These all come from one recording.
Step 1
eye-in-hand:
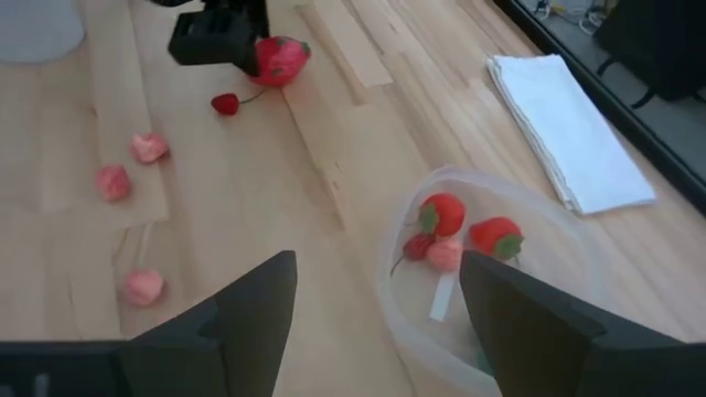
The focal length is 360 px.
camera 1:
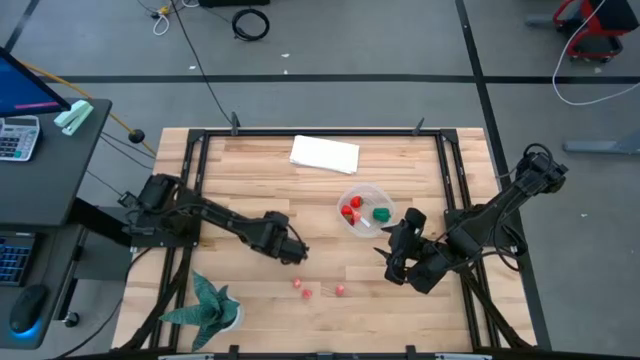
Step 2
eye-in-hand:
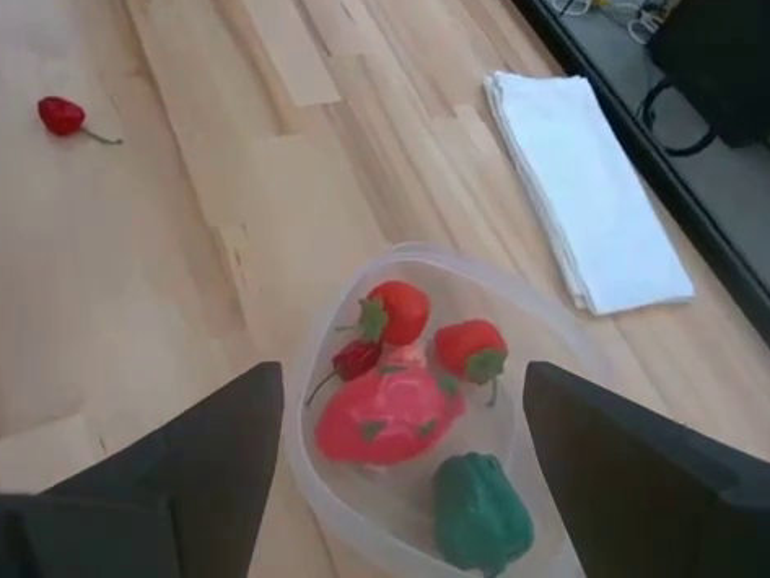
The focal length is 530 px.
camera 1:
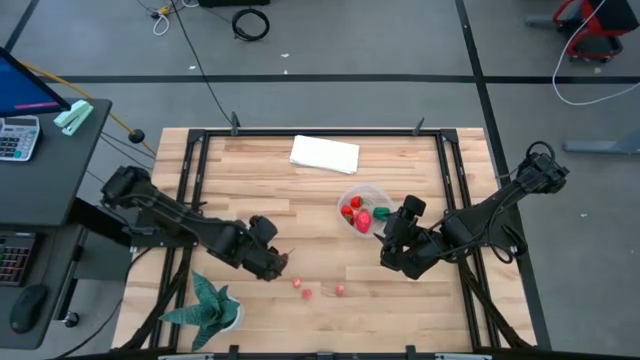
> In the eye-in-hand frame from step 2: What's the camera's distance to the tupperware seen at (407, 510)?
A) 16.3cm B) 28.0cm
B) 28.0cm
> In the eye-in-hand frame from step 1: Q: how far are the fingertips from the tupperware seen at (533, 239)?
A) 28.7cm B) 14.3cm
A) 28.7cm
